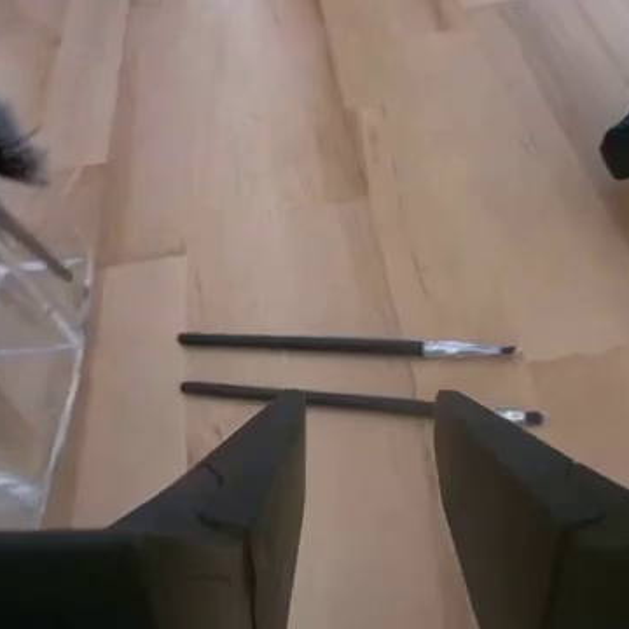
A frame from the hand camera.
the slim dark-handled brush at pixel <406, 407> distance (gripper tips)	11.6 cm
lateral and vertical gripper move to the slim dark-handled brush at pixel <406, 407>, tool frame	2.2 cm right, then 5.5 cm down
